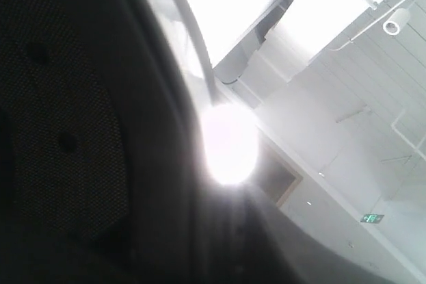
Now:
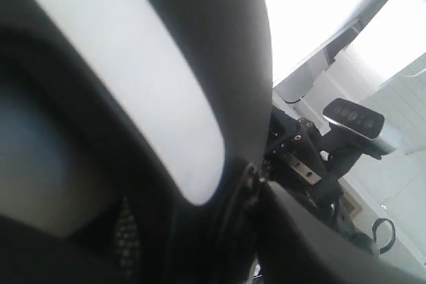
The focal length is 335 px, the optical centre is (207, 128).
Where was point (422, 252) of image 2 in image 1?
[358, 210]
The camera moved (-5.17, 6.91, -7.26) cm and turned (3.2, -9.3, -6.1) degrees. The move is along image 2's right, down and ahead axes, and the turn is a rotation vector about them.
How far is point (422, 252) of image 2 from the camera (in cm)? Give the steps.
Match in image 1: (358, 210)
Lens distortion: small
Without the rotation = (358, 210) rotated by (-3.2, 9.3, 6.1) degrees = (421, 259)
Shift in y = 259 - 252 = 7 px, too small to triangulate
Depth by eye ≈ 444.1 cm
